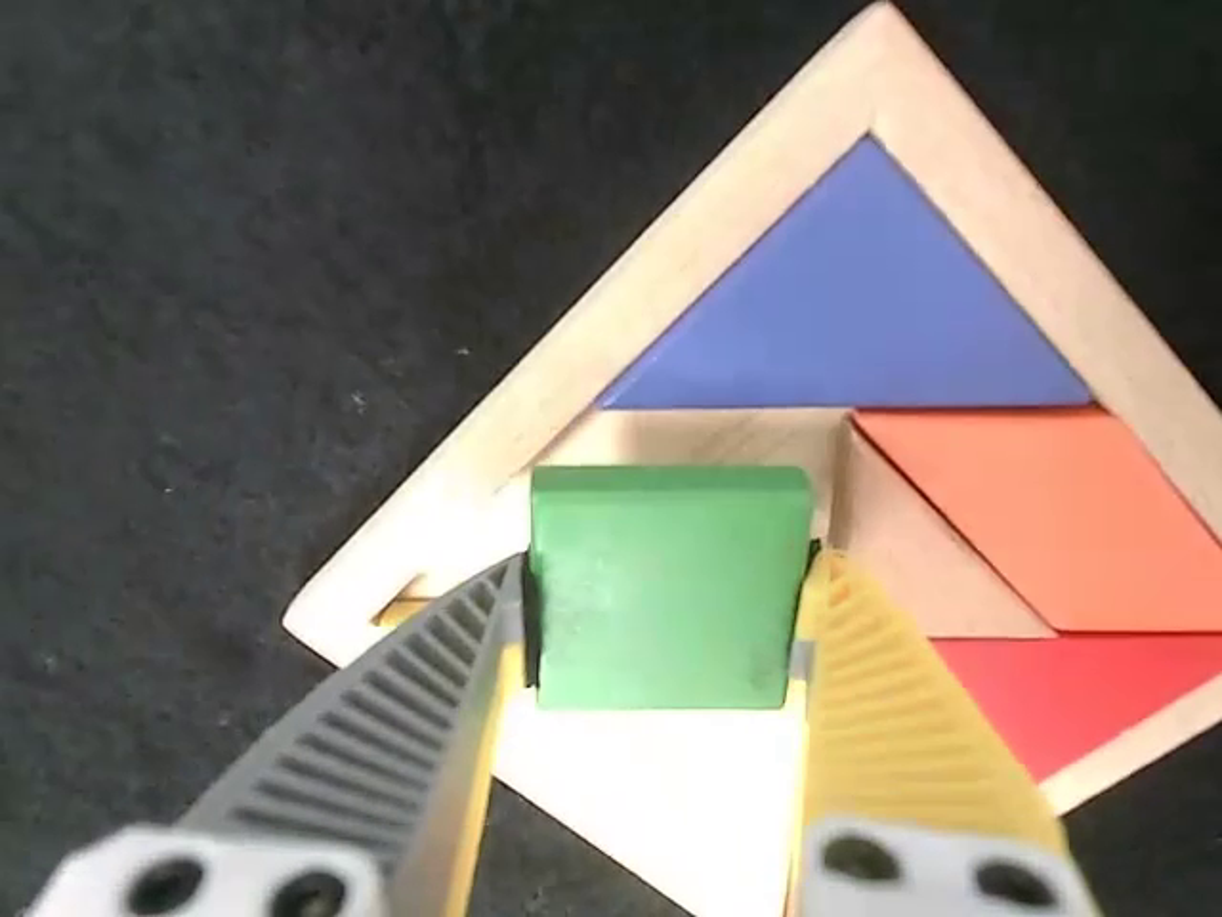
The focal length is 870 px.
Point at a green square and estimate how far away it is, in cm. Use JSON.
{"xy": [667, 581], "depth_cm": 11.1}
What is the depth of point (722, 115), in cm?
10.7
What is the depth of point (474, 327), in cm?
12.0
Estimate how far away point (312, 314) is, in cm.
12.0
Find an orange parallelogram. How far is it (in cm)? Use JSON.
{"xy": [1041, 516], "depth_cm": 12.7}
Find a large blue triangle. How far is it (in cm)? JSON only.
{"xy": [860, 287], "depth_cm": 11.2}
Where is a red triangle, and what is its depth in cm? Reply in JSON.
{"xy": [1089, 686], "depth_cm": 14.2}
